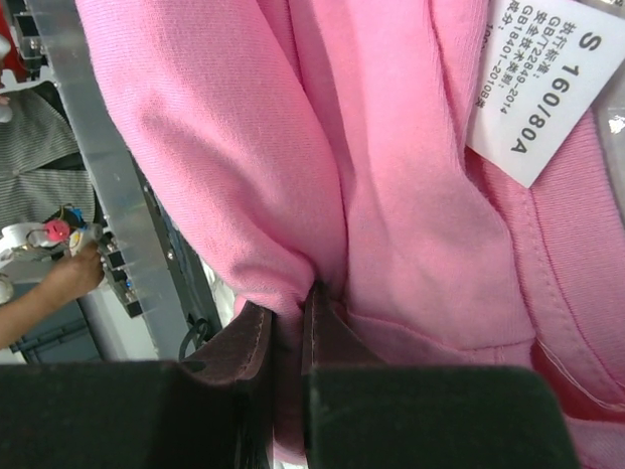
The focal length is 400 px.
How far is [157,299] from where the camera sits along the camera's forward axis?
0.584 meters

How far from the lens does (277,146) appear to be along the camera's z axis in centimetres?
11.1

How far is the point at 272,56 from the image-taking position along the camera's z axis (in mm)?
107

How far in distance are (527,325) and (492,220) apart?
0.027m

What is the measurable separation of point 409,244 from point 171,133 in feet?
0.235

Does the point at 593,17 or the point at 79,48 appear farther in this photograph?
the point at 79,48

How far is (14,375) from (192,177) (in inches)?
3.08

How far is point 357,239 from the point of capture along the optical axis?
131mm

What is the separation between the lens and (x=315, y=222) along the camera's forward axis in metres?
0.123

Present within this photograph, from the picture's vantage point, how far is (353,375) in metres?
0.033

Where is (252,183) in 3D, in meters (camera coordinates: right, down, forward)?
(-0.017, -0.014, 0.111)

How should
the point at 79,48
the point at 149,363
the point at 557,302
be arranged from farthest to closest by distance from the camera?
1. the point at 79,48
2. the point at 557,302
3. the point at 149,363

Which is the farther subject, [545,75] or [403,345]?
[403,345]

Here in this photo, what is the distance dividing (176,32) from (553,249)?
0.100m

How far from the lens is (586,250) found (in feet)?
0.265

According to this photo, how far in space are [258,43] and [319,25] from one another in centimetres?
2.1

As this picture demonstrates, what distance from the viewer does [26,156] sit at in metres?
0.878

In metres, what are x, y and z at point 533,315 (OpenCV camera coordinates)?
(0.053, 0.019, 0.094)

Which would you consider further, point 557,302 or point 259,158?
point 259,158

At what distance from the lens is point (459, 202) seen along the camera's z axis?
0.306ft

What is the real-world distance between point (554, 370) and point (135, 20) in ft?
0.425

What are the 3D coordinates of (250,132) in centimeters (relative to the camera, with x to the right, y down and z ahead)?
(-1.7, -2.7, 10.6)

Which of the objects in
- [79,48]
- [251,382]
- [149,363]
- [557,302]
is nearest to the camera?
[149,363]
